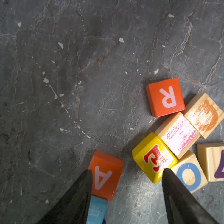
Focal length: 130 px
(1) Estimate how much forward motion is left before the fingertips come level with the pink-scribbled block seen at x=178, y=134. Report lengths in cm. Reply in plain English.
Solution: Moving straight along its axis, the tool tip reaches the level of the pink-scribbled block seen at x=178, y=134 after 2.8 cm.
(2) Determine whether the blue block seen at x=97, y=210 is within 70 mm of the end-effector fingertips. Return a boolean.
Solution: True
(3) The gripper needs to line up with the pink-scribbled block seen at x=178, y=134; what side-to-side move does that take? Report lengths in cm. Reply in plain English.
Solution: Measured left/right from the fingertips, the pink-scribbled block seen at x=178, y=134 sits 4.6 cm to the right.
